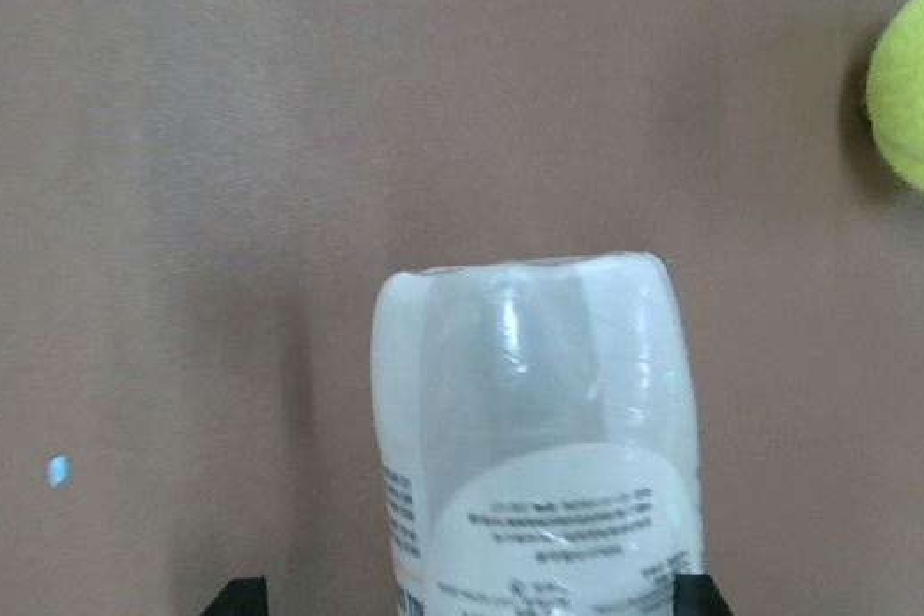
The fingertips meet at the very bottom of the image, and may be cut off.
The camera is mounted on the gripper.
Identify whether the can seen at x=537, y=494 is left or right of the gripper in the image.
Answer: From what I can see, right.
